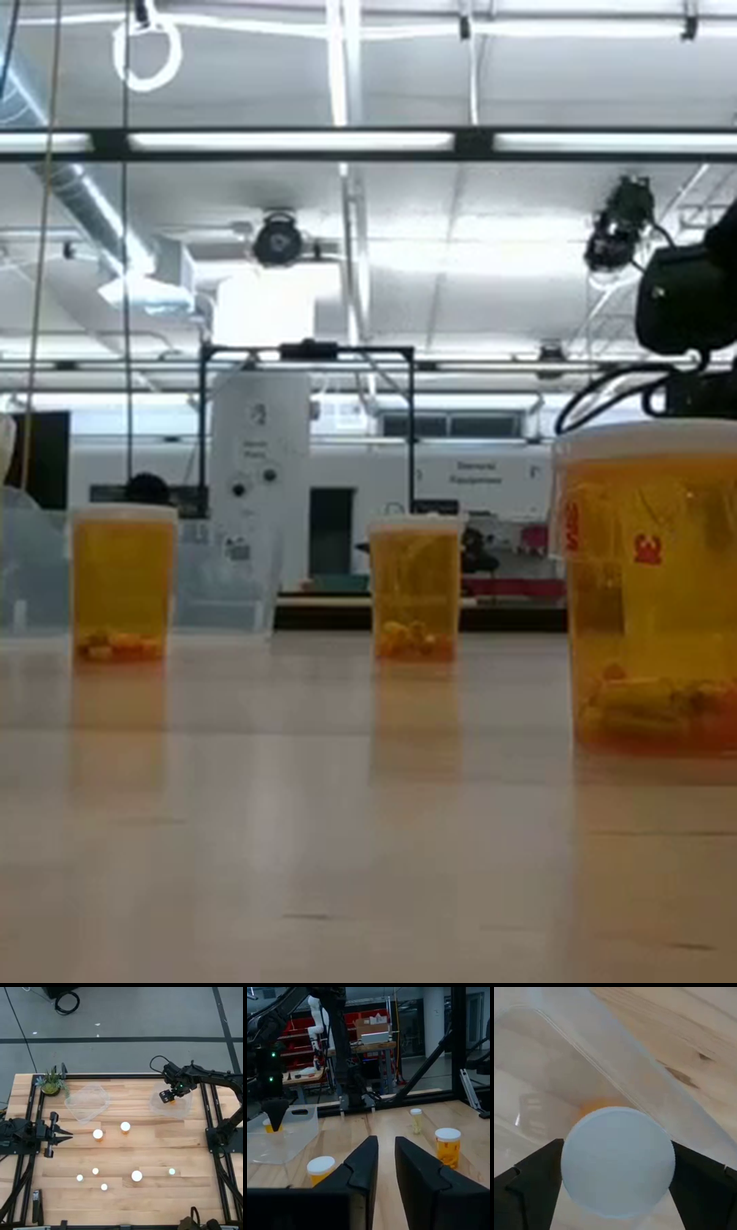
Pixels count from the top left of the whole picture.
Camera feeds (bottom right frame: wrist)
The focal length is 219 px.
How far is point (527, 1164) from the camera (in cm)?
7.6
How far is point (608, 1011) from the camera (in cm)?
14.3
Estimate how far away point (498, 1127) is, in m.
0.154
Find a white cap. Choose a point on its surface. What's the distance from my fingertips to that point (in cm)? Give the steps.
Where the fingertips would meet: at (616, 1147), depth ~ 10.9 cm
White cap: at (573, 1167), depth ~ 8.1 cm
Ahead = object depth - fingertip depth = 8.1 - 10.9 = -2.8 cm
Right of the fingertips ~ -1.9 cm
Down from the fingertips ~ 0.2 cm
Total distance = sqrt(ahead**2 + right**2 + down**2) = sqrt((-2.8)**2 + (-1.9)**2 + 0.2**2) = 3.4 cm
